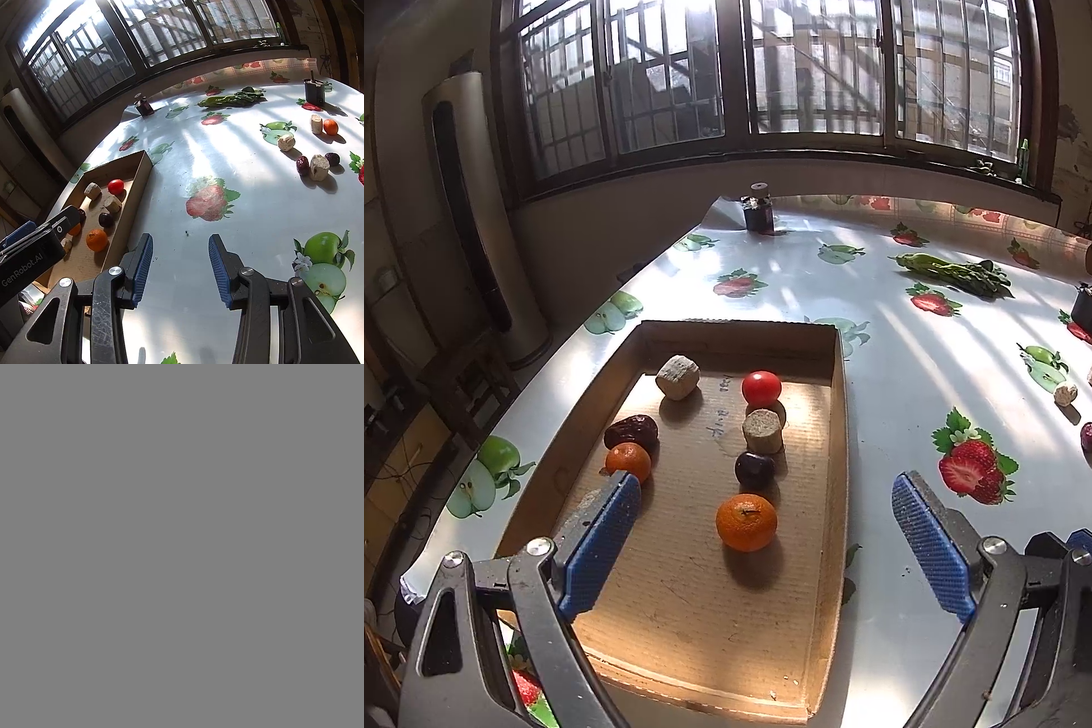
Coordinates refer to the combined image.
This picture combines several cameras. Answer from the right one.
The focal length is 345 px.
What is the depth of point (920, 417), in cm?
27.0
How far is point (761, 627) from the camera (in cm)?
15.7
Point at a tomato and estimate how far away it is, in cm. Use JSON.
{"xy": [762, 388], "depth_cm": 27.2}
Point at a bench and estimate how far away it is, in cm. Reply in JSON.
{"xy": [903, 392], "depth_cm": 29.3}
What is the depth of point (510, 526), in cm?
16.7
